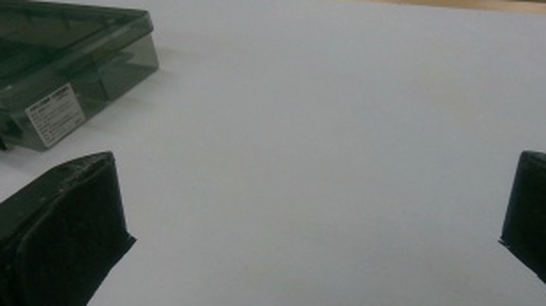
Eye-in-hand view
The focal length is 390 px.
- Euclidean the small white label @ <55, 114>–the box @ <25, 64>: 4 cm
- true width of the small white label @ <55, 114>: 3 cm
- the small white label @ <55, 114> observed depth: 25 cm
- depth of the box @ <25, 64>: 25 cm
